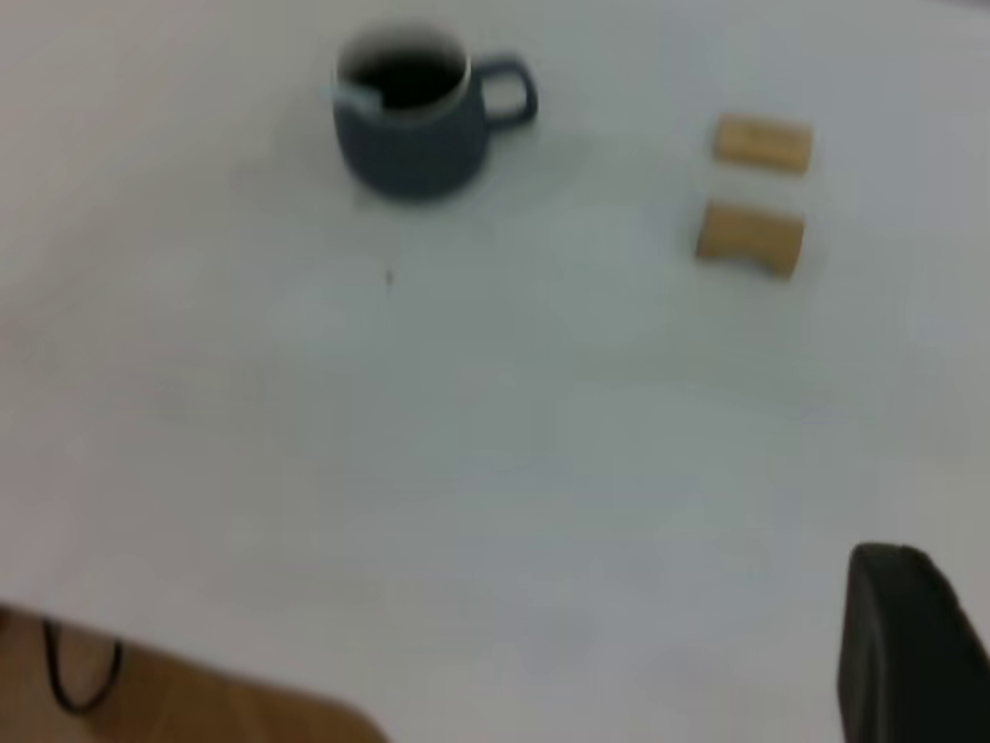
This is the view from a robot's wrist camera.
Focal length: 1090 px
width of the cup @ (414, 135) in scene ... 3.9 inches
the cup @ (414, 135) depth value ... 24.5 inches
